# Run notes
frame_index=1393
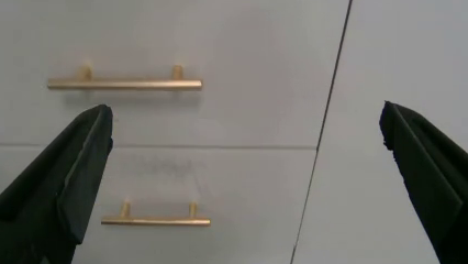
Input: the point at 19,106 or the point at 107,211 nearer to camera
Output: The point at 19,106.
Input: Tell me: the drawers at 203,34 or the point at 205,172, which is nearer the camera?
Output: The drawers at 203,34.
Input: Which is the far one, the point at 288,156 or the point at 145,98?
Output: The point at 288,156.
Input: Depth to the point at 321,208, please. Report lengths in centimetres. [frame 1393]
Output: Roughly 55.4 cm.
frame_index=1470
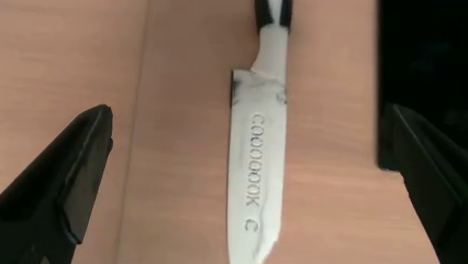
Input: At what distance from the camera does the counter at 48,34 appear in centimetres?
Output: Roughly 31.5 cm.
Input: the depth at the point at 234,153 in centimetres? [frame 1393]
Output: Roughly 45.7 cm.
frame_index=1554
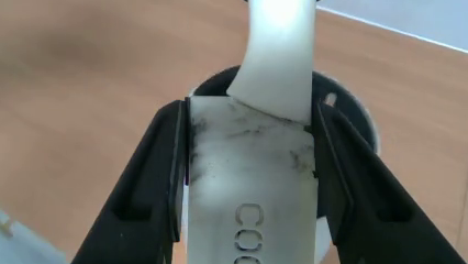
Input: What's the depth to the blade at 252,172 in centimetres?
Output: Roughly 12.5 cm.
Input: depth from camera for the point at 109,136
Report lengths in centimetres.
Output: Roughly 53.4 cm.
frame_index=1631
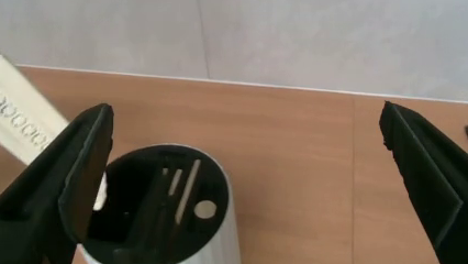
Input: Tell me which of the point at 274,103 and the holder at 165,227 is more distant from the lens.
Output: The point at 274,103.
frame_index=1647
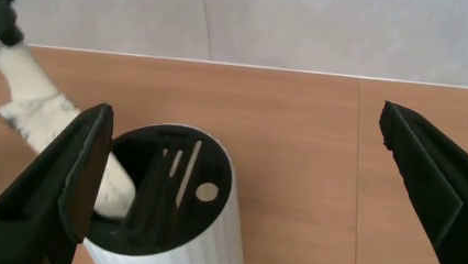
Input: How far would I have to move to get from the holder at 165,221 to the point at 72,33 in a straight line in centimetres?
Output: Roughly 72.7 cm.
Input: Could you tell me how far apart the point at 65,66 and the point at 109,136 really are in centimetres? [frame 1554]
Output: Roughly 19.7 cm.
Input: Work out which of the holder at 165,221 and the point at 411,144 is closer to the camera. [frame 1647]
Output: The point at 411,144.
